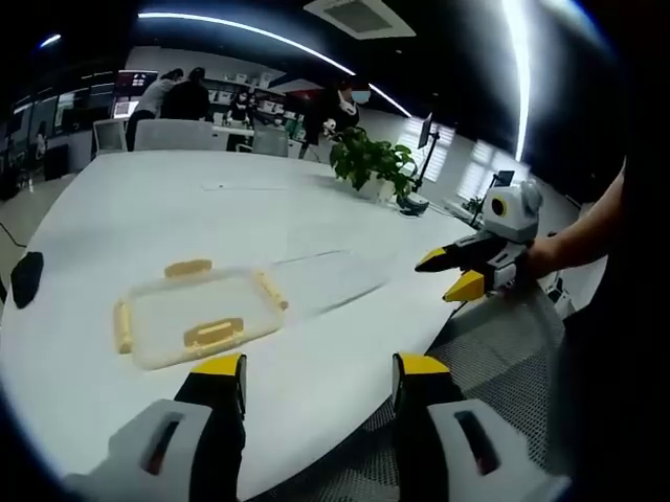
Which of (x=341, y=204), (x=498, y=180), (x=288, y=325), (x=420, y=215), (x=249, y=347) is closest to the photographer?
(x=249, y=347)

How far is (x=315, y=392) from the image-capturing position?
177 millimetres

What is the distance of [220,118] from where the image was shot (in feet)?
14.049

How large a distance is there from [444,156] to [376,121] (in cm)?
226.4

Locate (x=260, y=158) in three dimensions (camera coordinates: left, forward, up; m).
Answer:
(0.355, 1.017, 0.479)

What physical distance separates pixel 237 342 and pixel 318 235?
30.1cm

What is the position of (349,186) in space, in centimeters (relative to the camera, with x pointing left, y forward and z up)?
(-9.0, 102.4, 31.4)

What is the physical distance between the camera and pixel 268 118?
4.494m

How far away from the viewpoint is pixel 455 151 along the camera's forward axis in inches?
182.83

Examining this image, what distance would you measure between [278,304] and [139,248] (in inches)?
9.17

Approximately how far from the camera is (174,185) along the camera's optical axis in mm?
455

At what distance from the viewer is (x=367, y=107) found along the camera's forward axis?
5.707m

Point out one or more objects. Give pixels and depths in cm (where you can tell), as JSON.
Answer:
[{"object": "potted plant", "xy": [372, 162], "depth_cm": 79.2}, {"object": "clear lid", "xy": [194, 314]}, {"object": "white table", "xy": [157, 209], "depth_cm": 33.8}]

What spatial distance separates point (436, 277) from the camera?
1.609 feet

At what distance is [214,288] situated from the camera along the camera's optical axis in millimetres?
243

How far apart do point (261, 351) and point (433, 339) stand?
25.0 centimetres

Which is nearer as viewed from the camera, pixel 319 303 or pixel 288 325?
pixel 288 325

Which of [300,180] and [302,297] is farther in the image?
[300,180]
